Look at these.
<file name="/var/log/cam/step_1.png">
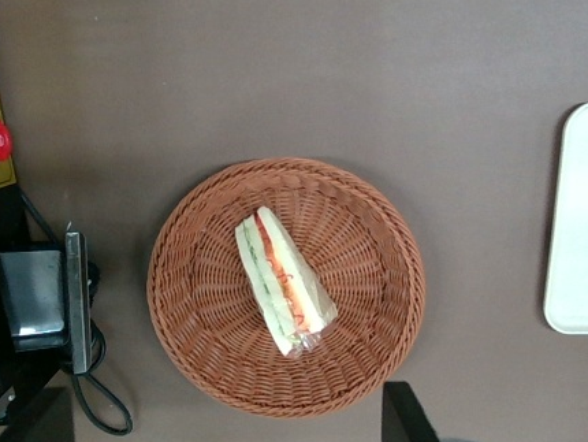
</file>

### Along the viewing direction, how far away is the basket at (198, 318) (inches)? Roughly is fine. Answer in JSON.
{"result_in": 24}

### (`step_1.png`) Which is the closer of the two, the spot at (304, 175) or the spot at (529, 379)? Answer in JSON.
{"result": "spot at (304, 175)"}

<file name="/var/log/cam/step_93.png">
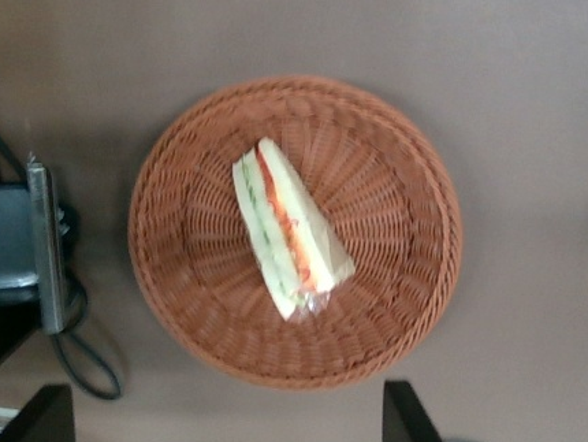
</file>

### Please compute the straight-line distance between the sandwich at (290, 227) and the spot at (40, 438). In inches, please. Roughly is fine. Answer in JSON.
{"result_in": 12}

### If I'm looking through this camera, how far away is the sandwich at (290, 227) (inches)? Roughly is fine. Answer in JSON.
{"result_in": 16}

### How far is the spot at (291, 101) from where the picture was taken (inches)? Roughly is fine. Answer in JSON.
{"result_in": 17}

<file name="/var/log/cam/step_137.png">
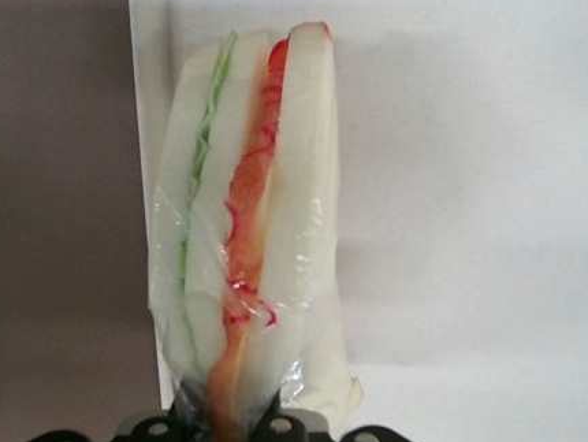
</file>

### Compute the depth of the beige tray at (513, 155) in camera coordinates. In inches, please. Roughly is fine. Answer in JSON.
{"result_in": 8}

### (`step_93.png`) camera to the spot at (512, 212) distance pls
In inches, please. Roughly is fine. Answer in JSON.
{"result_in": 20}

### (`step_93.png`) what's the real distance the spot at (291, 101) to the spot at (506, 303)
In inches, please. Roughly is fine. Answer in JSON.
{"result_in": 12}

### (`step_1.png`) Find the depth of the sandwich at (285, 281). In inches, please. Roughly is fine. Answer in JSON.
{"result_in": 20}

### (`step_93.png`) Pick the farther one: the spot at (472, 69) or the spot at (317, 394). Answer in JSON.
{"result": "spot at (317, 394)"}

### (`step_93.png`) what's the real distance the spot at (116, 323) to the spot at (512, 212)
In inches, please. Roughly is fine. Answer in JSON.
{"result_in": 17}

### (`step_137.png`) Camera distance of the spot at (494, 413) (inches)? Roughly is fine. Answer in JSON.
{"result_in": 10}

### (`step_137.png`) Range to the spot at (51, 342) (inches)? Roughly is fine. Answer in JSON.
{"result_in": 11}

